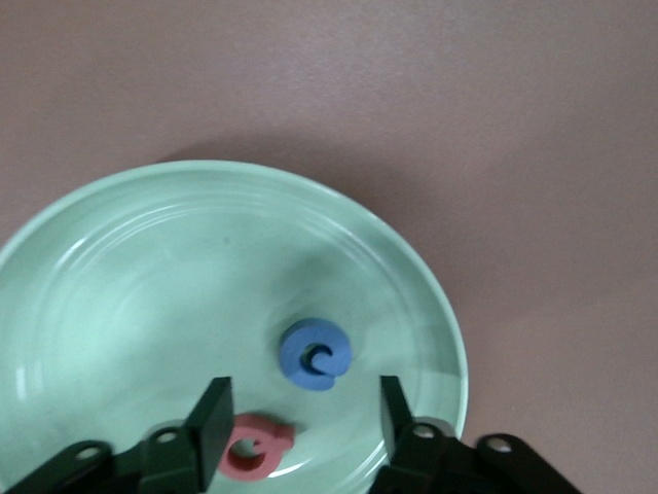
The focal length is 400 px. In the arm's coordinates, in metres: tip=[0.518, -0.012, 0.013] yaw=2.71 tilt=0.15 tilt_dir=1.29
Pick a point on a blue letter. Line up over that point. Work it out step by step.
Blue letter: pixel (317, 355)
Spot straight below the gripper: (305, 378)
Gap right in the picture ≈ 0.005 m
Gap up in the picture ≈ 0.010 m
Picture right, in the arm's axes = (cos(yaw), sin(yaw)) = (cos(2.71), sin(2.71)) = (-0.908, 0.418)
Picture up, in the arm's axes = (-sin(yaw), cos(yaw)) = (-0.418, -0.908)
Move = gap right × picture right + gap up × picture up = 0.005 × (-0.908, 0.418) + 0.010 × (-0.418, -0.908) = (-0.009, -0.007) m
New position = tip + move = (0.518, -0.012) + (-0.009, -0.007) = (0.509, -0.019) m
Length of the move = √((-0.009)² + (-0.007)²) = 0.011 m
Lined up before the move (within 0.02 m)? 0.011 < 0.02, so yes
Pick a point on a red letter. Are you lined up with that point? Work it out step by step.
Red letter: pixel (255, 450)
Spot straight below the gripper: (305, 378)
Gap right in the picture ≈ -0.025 m
Gap up in the picture ≈ -0.039 m
Picture right, in the arm's axes = (cos(yaw), sin(yaw)) = (cos(2.71), sin(2.71)) = (-0.908, 0.418)
Picture up, in the arm's axes = (-sin(yaw), cos(yaw)) = (-0.418, -0.908)
Move = gap right × picture right + gap up × picture up = -0.025 × (-0.908, 0.418) + (-0.039) × (-0.418, -0.908) = (0.039, 0.025) m
New position = tip + move = (0.518, -0.012) + (0.039, 0.025) = (0.557, 0.013) m
Length of the move = √(0.039² + 0.025²) = 0.046 m
Lined up (within 0.02 m)? 0.046 ≥ 0.02, so no
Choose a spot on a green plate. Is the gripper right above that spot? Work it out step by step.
Green plate: pixel (123, 309)
Spot straight below the gripper: (305, 378)
Gap right in the picture ≈ -0.077 m
Gap up in the picture ≈ 0.033 m
Picture right, in the arm's axes = (cos(yaw), sin(yaw)) = (cos(2.71), sin(2.71)) = (-0.908, 0.418)
Picture up, in the arm's axes = (-sin(yaw), cos(yaw)) = (-0.418, -0.908)
Move = gap right × picture right + gap up × picture up = -0.077 × (-0.908, 0.418) + 0.033 × (-0.418, -0.908) = (0.056, -0.062) m
New position = tip + move = (0.518, -0.012) + (0.056, -0.062) = (0.574, -0.074) m
Length of the move = √(0.056² + (-0.062)²) = 0.084 m
Lined up (within 0.02 m)? 0.084 ≥ 0.02, so no
